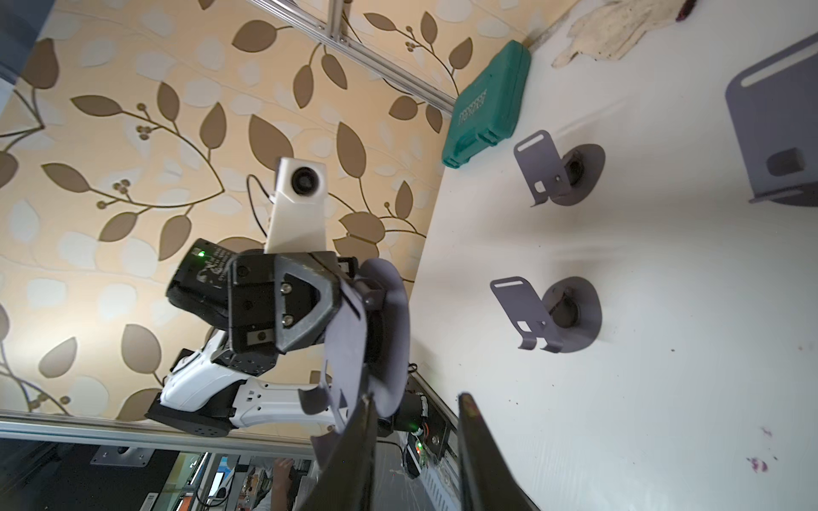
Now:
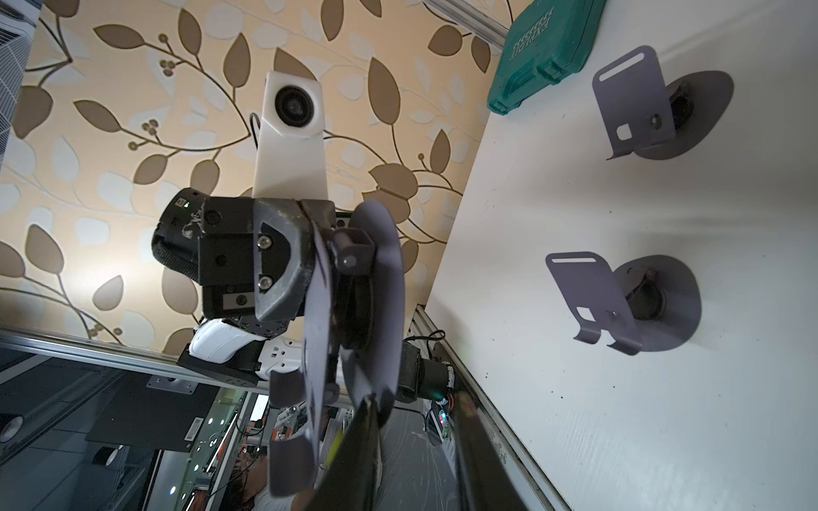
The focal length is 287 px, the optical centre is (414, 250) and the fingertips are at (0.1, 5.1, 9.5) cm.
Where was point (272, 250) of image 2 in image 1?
[293, 294]
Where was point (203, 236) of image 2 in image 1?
[234, 286]
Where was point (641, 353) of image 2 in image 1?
[565, 352]
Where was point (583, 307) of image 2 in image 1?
[521, 321]
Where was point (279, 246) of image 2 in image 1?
[299, 291]
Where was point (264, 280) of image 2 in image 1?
[287, 318]
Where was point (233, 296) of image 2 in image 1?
[255, 333]
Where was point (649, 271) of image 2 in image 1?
[567, 289]
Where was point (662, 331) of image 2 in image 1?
[579, 334]
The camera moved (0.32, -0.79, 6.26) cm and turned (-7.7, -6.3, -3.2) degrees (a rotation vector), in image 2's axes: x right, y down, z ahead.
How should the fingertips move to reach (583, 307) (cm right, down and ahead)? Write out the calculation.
Same point in image 1: (521, 321)
Lens distortion: small
Corrected for the turn = (521, 321) rotated by (7.7, 6.3, 3.2) degrees = (552, 290)
Disparity in x = 552 - 583 = -31 px
Pixels from centre = 552 - 414 = 138 px
Depth = (focal length · move right - pixels from centre · move ahead) / disparity = (287 · 0.32 - 138 · 6.26) / (-31) = (91.84 - 863.88) / (-31) = -772.04 / (-31) = 24.9 cm
Right of the camera ≈ 14.6 cm
Down from the camera ≈ 4.6 cm
From the fingertips = (right, down, depth) - fingertips = (14.6, 4.6, 24.9) - (0.1, 5.1, 9.5) = (14.5, -0.5, 15.4) cm
Between the fingers? no
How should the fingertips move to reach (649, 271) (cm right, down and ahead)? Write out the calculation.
Same point in image 1: (567, 289)
Lens distortion: small
Corrected for the turn = (567, 289) rotated by (7.7, 6.3, 3.2) degrees = (607, 261)
Disparity in x = 607 - 649 = -42 px
Pixels from centre = 607 - 414 = 193 px
Depth = (focal length · move right - pixels from centre · move ahead) / disparity = (287 · 0.32 - 193 · 6.26) / (-42) = (91.84 - 1208.18) / (-42) = -1116.34 / (-42) = 26.6 cm
Right of the camera ≈ 21.8 cm
Down from the camera ≈ 1.8 cm
From the fingertips = (right, down, depth) - fingertips = (21.8, 1.8, 26.6) - (0.1, 5.1, 9.5) = (21.7, -3.3, 17.1) cm
Between the fingers? no
